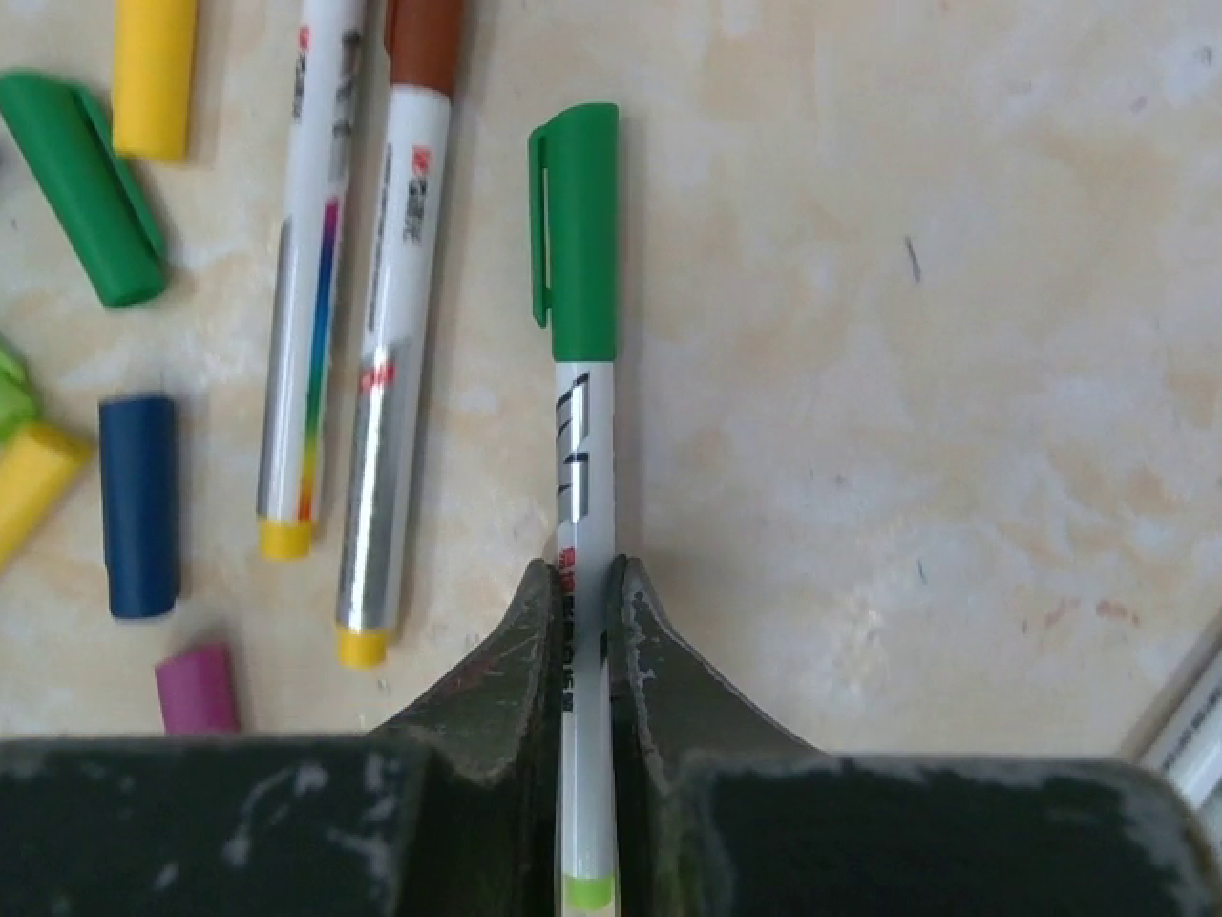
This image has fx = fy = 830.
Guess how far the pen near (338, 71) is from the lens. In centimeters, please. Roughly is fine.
14 centimeters
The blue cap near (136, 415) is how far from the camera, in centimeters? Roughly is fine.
14 centimeters
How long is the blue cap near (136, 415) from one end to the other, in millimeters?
40 millimeters
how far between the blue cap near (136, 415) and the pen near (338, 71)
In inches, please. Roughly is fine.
3 inches
